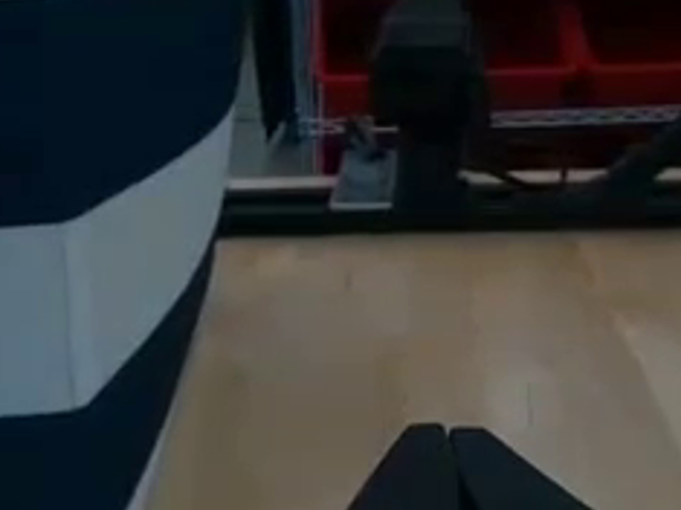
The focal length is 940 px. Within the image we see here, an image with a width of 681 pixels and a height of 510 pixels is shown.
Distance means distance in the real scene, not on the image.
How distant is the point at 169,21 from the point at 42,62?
0.272 feet

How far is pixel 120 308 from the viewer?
32.6 cm

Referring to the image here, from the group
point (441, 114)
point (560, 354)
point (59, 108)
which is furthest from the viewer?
point (441, 114)

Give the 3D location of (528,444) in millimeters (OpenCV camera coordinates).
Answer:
(90, 91, 440)

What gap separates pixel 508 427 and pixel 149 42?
0.253 metres

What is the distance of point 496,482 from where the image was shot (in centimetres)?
8.9

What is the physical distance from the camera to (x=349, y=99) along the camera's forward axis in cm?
228.5

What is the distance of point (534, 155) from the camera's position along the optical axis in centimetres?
220.8

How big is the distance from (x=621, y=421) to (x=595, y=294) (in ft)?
0.565

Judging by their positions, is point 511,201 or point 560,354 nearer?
point 560,354

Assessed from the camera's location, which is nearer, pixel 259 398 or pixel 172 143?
pixel 172 143

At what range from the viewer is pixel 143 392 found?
371mm

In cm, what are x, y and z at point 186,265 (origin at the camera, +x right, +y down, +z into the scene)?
(-6.8, 0.5, 42.0)

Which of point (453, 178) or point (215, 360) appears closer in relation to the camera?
point (215, 360)

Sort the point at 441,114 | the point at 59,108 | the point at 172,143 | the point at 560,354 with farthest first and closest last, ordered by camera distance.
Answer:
the point at 441,114, the point at 560,354, the point at 172,143, the point at 59,108

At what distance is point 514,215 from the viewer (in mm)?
741

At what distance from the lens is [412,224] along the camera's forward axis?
0.750 meters

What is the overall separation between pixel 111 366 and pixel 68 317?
34 mm

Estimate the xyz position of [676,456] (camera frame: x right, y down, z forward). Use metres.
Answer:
(0.155, 0.093, 0.422)

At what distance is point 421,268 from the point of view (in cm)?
67.2

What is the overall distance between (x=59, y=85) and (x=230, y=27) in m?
0.163

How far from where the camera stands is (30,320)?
28.3cm

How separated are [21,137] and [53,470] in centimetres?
11.1
